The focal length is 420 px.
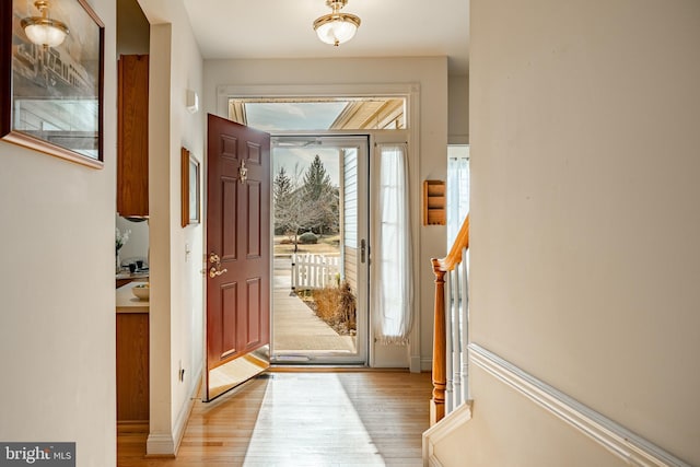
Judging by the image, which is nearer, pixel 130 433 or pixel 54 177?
pixel 54 177

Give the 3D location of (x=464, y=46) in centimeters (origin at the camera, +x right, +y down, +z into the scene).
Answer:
(96, -157, 353)

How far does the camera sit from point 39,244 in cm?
107

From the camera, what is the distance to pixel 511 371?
4.51 feet

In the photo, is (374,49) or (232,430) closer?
(232,430)

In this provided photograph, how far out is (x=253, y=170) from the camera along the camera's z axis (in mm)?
3551

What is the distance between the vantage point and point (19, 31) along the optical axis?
0.94m

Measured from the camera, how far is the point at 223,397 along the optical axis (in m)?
3.15

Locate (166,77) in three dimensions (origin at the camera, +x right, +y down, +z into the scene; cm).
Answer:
(-105, -90, 240)

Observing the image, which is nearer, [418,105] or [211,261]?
[211,261]

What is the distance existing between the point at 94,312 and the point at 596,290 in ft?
4.98

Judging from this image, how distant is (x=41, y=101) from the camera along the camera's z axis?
41.0 inches

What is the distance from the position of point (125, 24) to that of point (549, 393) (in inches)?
135

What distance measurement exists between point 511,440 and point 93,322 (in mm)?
1447

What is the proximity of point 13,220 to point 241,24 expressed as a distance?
260 cm

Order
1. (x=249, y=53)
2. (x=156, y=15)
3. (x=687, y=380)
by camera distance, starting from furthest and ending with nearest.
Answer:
(x=249, y=53), (x=156, y=15), (x=687, y=380)

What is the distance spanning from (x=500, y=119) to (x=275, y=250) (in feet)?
9.16

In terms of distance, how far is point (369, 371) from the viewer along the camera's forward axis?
3.75 meters

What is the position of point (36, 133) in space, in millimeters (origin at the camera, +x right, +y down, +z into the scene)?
(-763, -242, 1020)

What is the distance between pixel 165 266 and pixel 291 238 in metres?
1.63

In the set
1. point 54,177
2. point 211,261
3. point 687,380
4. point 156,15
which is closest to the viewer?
point 687,380

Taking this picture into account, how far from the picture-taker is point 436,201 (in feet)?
12.3

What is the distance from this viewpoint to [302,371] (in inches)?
147
